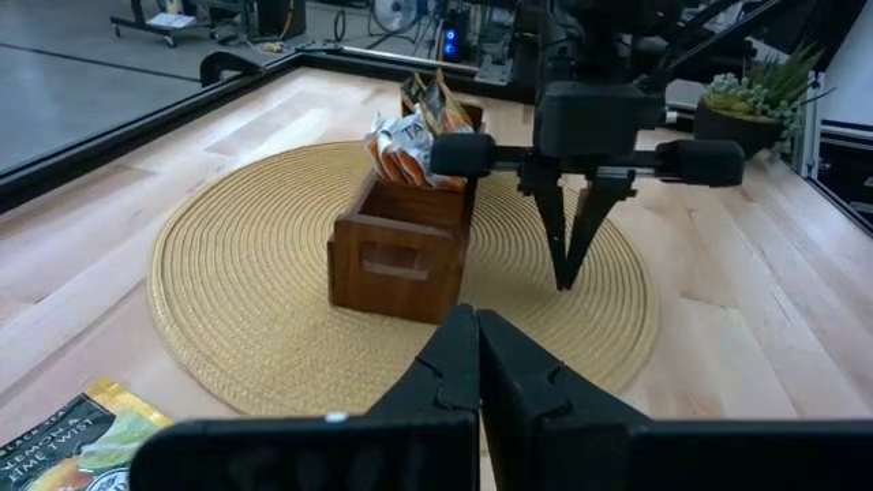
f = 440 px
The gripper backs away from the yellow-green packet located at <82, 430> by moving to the right.
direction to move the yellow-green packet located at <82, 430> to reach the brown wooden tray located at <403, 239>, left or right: right
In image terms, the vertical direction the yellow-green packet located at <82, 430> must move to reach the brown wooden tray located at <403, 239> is up.
